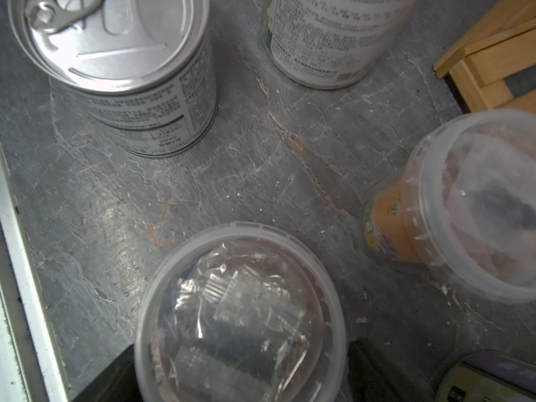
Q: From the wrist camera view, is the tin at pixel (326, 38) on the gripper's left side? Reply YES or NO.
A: NO
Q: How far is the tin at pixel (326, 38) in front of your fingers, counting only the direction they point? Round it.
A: 9 cm
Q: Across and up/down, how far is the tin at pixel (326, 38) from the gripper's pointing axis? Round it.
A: 4 cm to the right, 11 cm up
